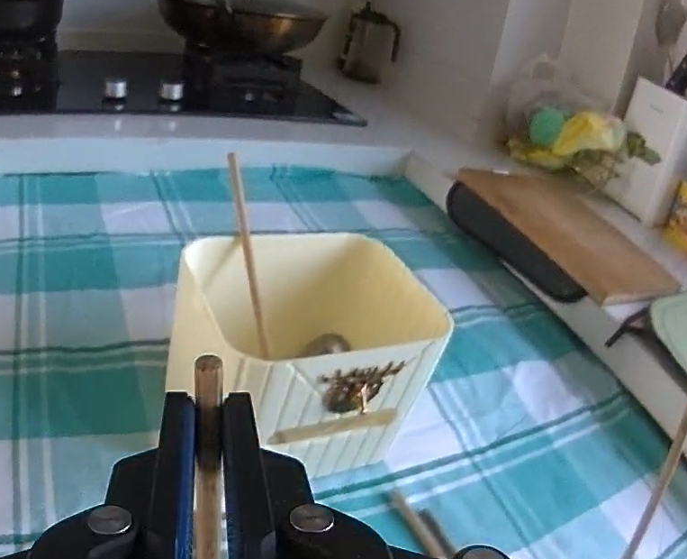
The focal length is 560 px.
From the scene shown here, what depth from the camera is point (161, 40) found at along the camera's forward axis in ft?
3.666

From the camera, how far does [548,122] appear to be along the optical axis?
94.1 centimetres

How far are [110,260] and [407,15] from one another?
3.154ft

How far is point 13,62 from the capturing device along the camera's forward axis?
0.727 meters

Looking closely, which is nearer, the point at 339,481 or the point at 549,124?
the point at 339,481

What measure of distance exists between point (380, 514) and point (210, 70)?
0.790 m

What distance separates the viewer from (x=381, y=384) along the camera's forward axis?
338 millimetres

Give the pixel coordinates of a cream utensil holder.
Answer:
[311,343]

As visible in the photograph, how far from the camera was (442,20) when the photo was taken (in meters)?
1.087

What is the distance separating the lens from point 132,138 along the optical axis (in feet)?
2.173

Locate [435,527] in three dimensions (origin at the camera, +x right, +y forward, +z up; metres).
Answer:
(0.074, 0.371, -0.175)

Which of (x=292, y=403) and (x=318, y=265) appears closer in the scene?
(x=292, y=403)

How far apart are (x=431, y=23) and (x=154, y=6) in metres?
0.611

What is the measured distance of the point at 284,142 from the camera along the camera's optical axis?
30.63 inches

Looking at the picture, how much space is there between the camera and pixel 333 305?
447mm

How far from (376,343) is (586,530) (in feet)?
0.799

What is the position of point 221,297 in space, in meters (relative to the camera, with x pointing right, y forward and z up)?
(-0.084, 0.377, -0.013)

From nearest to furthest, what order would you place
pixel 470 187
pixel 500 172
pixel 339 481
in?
pixel 339 481 → pixel 470 187 → pixel 500 172
